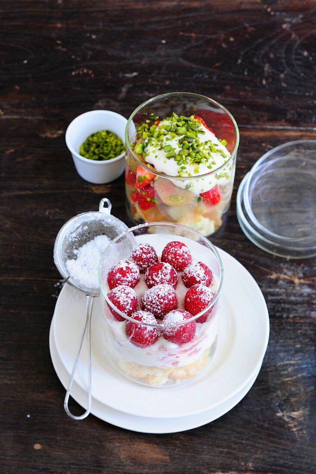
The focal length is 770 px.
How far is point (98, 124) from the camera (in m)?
0.68
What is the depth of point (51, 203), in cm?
67.7
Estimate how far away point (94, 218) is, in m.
0.63
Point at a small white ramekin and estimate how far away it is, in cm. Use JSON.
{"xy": [83, 134], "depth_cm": 67.7}
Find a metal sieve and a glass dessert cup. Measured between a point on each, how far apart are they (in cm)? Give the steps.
Metal sieve: at (65, 252), depth ≈ 62.5 cm
Glass dessert cup: at (163, 350), depth ≈ 53.3 cm
Gap across the image ≈ 10.2 cm
Depth gap = 62.5 - 53.3 = 9.2 cm
Straight-line distance = √(gap across the image² + depth gap²) = √(10.2² + 9.2²) = 13.7 cm
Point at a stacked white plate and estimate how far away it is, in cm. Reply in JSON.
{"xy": [176, 399], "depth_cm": 57.0}
